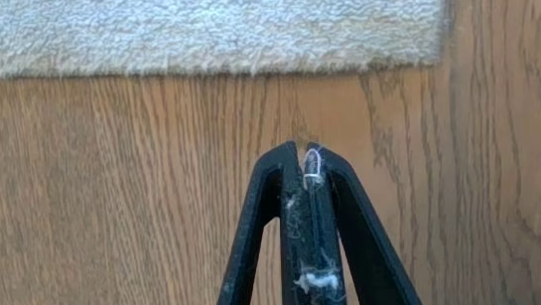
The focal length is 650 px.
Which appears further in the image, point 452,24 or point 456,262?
point 456,262

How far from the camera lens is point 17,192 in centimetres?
46.5

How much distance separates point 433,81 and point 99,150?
235mm

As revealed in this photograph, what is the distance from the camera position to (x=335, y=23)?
396mm

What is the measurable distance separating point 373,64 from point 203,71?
0.349 feet

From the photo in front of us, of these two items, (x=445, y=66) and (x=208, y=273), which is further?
(x=208, y=273)

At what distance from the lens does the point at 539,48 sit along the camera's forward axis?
43.1cm

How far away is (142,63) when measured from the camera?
41.4cm

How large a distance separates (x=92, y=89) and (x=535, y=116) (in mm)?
302

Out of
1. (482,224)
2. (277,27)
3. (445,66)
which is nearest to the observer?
(277,27)

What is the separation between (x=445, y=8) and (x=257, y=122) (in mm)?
142

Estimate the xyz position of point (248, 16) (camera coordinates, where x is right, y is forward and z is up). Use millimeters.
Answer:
(-14, 397, 81)

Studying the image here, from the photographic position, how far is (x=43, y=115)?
0.45 meters

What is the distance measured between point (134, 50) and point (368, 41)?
147 millimetres

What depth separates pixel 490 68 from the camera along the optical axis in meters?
0.44

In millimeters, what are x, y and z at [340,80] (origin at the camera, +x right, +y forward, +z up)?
(47, 439, 47)

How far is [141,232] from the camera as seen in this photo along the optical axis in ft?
1.56

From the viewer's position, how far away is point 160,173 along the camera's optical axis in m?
0.46

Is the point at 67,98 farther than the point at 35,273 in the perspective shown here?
No

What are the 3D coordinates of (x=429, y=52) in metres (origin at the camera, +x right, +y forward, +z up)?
(0.100, 0.419, 0.063)

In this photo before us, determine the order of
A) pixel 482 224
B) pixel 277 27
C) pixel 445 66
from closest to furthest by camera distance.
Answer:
pixel 277 27
pixel 445 66
pixel 482 224

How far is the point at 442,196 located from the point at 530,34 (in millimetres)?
123

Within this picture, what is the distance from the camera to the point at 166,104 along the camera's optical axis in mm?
444
